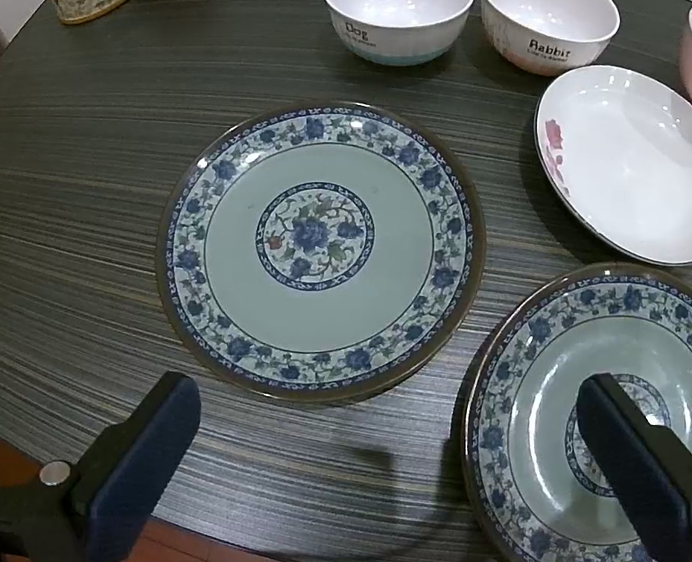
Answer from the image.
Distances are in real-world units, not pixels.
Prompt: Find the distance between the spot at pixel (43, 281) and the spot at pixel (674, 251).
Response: 17.8 inches.

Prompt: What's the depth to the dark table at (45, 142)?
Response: 13.6 inches.

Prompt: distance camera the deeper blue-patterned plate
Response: 9.1 inches.

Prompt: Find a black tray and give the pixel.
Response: I can't spot any black tray.

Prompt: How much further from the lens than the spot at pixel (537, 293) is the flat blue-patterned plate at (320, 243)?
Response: 1.6 inches.

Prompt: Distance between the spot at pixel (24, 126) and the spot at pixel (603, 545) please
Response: 22.7 inches.

